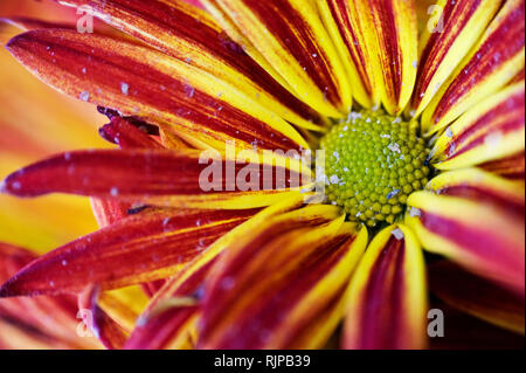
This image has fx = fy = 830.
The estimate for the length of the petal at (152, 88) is 3 cm.
